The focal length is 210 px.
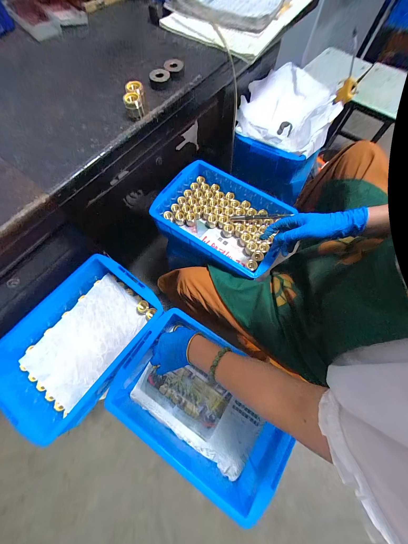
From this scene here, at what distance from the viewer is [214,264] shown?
55.3cm

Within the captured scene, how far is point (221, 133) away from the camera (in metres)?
0.74

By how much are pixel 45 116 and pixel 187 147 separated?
370 millimetres

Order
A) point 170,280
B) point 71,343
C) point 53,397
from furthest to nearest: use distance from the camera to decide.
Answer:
1. point 170,280
2. point 71,343
3. point 53,397

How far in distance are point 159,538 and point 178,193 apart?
124.9 centimetres

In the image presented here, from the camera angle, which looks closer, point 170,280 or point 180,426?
point 180,426

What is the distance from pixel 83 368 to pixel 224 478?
39.4 cm

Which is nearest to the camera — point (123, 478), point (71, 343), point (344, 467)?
point (344, 467)

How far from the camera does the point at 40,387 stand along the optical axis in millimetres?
475

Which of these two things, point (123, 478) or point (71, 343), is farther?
point (123, 478)

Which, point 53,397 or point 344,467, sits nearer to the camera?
point 344,467

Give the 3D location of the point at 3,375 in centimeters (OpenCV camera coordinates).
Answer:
(-44.1, 22.9, 45.1)

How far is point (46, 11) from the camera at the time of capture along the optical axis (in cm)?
47.4

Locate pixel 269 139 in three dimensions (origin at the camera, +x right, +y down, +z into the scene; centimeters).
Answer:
(19.9, -40.1, 62.1)

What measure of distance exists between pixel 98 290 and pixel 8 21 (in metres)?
0.62

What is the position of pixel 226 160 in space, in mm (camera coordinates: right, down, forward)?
(95, -471, 869)

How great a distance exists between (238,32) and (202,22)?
0.09 metres

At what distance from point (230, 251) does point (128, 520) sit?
1067mm

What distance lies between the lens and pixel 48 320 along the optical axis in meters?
0.54

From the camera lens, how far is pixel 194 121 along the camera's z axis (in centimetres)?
58.5

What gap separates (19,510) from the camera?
0.73m

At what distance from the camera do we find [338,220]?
14.62 inches

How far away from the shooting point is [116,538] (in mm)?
733
